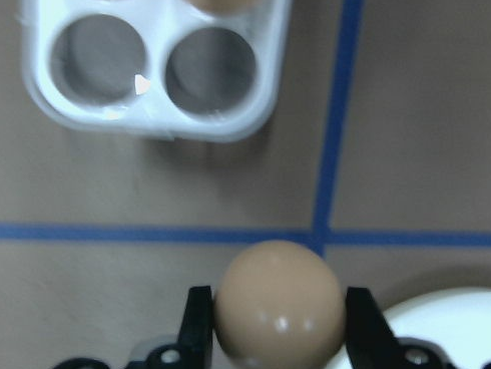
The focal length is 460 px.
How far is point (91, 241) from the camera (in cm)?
24.8
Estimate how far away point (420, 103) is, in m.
0.239
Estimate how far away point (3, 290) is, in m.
0.252
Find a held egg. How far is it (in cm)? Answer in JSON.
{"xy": [280, 311], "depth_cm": 12.6}
